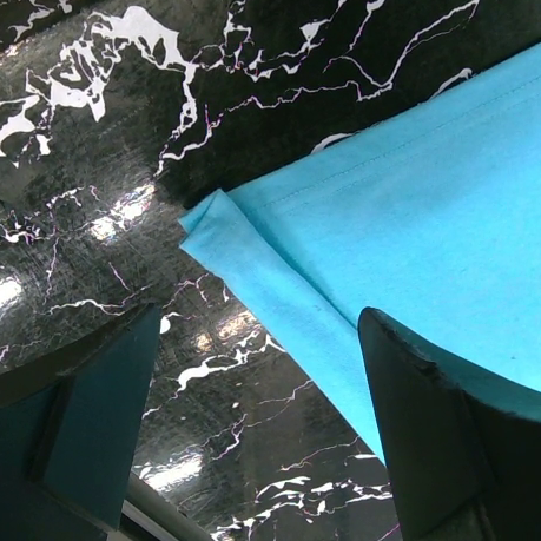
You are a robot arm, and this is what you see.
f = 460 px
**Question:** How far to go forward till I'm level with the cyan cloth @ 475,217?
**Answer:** 58 millimetres or so.

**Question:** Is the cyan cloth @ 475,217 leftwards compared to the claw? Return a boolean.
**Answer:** false

